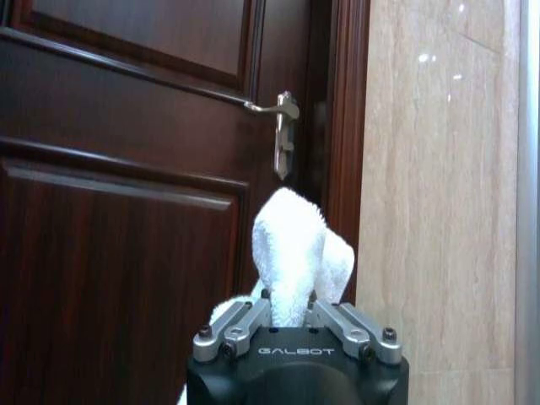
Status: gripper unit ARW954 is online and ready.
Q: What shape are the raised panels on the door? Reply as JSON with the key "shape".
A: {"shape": "rectangular"}
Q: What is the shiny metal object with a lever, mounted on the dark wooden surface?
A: A door handle
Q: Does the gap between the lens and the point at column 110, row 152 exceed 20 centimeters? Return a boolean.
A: True
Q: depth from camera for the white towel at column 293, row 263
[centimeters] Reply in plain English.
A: I'd say 18.5 centimeters.
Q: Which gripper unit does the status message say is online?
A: ARW954
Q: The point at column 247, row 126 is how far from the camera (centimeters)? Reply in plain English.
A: 59.9 centimeters or so.
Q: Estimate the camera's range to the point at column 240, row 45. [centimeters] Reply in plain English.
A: It's about 60.4 centimeters away.
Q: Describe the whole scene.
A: A black and silver gripper marked GALBOT is holding a fluffy white cloth in front of a dark reddish-brown wooden door. The door has a metal lever handle, and to the right of its frame is a glossy beige wall with a stone-like pattern.
